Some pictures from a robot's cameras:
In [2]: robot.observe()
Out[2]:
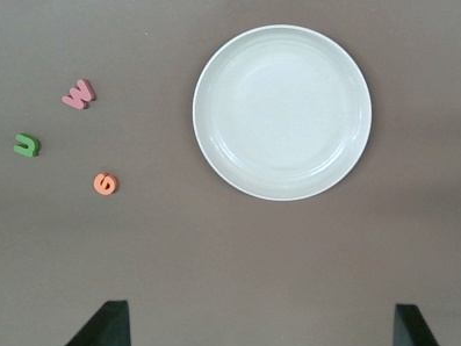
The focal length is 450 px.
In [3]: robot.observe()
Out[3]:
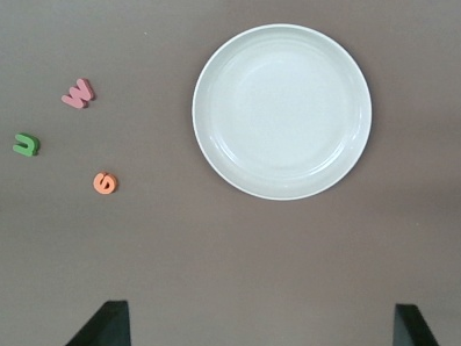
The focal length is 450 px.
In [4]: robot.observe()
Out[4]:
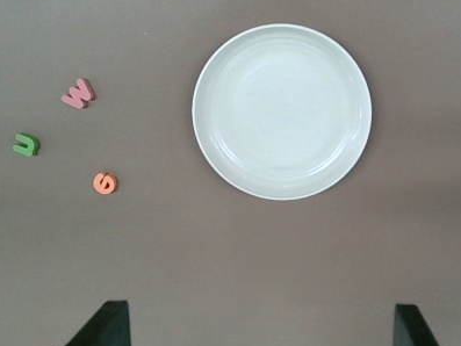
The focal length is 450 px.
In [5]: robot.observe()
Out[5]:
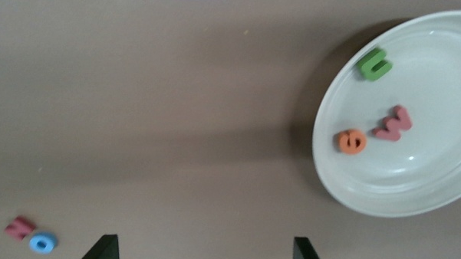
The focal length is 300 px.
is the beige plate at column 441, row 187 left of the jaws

Nope.

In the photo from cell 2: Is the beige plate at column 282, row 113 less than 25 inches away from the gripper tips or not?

Yep.

